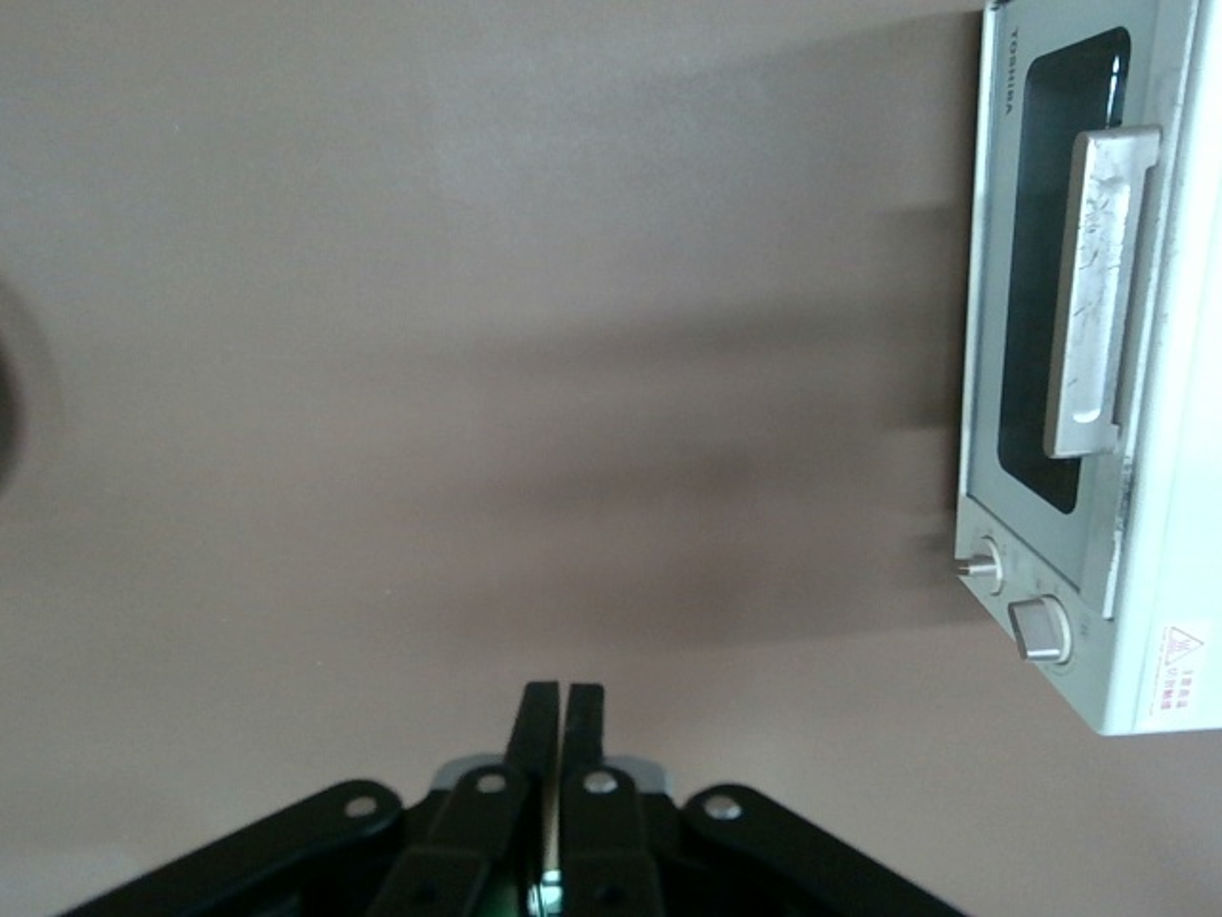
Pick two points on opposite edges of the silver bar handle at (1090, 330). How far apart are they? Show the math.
Actual size: about 13.2 cm
Opposite edges: (1072, 456), (1119, 129)
Apparent size = sqrt((1119 - 1072)^2 + (456 - 129)^2) = 330 px
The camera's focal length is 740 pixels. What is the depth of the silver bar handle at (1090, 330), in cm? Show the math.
Distance from the camera = focal length * actual size / apparent size = 740 * 13.2 / 330 = 29.6 cm
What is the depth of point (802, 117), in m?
0.447
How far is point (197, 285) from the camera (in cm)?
47.5
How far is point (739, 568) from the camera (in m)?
0.548
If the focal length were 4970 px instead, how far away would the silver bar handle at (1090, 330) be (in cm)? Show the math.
Distance from the camera = focal length * actual size / apparent size = 4970 * 13.2 / 330 = 198.8 cm
